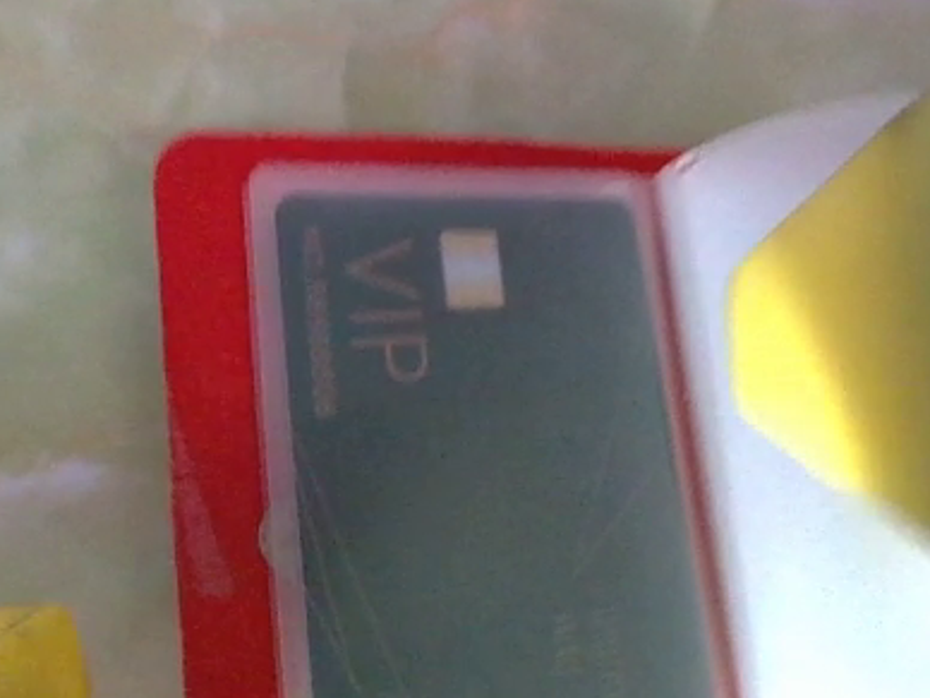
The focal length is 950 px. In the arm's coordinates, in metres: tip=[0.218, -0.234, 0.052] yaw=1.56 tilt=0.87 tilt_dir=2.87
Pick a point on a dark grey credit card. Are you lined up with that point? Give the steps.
Dark grey credit card: pixel (514, 653)
Going straight down, the gripper lands at: (483, 601)
Error right in the picture ≈ 0.004 m
Error up in the picture ≈ -0.006 m
Picture right, in the arm's axes = (cos(yaw), sin(yaw)) = (cos(1.56), sin(1.56)) = (0.011, 1.000)
Picture up, in the arm's axes = (-sin(yaw), cos(yaw)) = (-1.000, 0.011)
Move = error right · picture right + error up · picture up = 0.004 · (0.011, 1.000) + (-0.006) · (-1.000, 0.011) = (0.006, 0.004) m
Target = tip + move = (0.218, -0.234) + (0.006, 0.004) = (0.224, -0.230) m
Length of the move = √(0.006² + 0.004²) = 0.007 m
Lined up (within 0.02 m)? 0.007 < 0.02, so yes
